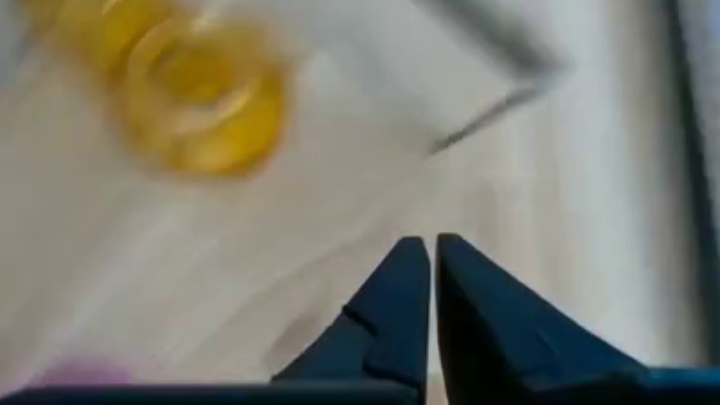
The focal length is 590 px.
distance from the surface at 193,218 to the surface at 501,0?
Options: 74 mm | 239 mm | 133 mm
239 mm
between the surface at 501,0 and the surface at 184,233 which is further from camera
Options: the surface at 184,233 | the surface at 501,0
the surface at 501,0
does the surface at 193,218 exceed 100 mm in distance from the camera
Options: No | Yes
Yes
Range to the surface at 98,44?
Options: 63 mm | 300 mm | 654 mm | 138 mm
300 mm
Estimate the true distance between the surface at 184,233 and the surface at 98,44.
Options: 61 mm | 108 mm | 35 mm
108 mm
How far does the camera sit from the surface at 602,321?
Options: 370 mm | 199 mm
370 mm
How much distance separates the camera from the surface at 535,238?
Options: 747 mm | 369 mm
369 mm
In the actual world, the surface at 602,321 is how far from the surface at 535,238?
Options: 33 mm | 47 mm | 67 mm
67 mm
